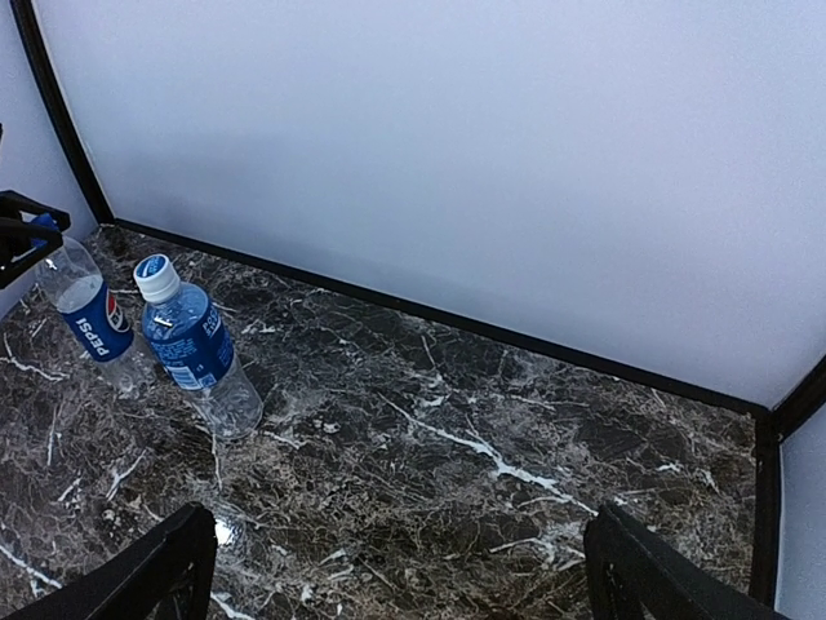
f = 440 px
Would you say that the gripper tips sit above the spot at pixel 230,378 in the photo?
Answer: No.
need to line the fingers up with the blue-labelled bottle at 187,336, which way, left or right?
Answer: It's left for the blue-labelled bottle at 187,336.
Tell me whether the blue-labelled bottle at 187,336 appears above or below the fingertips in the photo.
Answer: The blue-labelled bottle at 187,336 appears above the fingertips in the photo.
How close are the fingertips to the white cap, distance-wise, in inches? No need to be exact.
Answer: The white cap is 10 inches away.
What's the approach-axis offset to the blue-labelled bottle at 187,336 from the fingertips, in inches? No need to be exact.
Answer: Approx. 8 inches.
